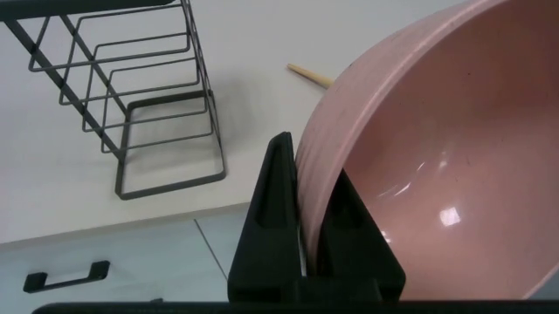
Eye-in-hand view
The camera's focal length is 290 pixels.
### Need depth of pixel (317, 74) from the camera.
roughly 401 millimeters

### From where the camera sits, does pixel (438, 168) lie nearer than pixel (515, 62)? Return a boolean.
false

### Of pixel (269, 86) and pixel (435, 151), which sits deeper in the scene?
pixel (269, 86)

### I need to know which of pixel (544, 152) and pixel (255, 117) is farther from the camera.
pixel (255, 117)

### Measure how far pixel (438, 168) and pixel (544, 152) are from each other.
roughly 49 millimeters

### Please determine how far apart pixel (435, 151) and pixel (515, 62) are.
roughly 53 millimeters

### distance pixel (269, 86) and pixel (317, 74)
roughly 70 millimeters

